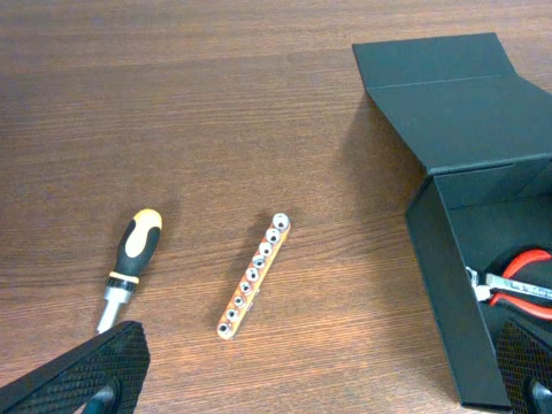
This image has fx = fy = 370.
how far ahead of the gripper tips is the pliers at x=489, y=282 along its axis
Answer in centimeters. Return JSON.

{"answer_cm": 20.7}

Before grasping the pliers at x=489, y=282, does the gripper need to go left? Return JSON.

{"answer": false}

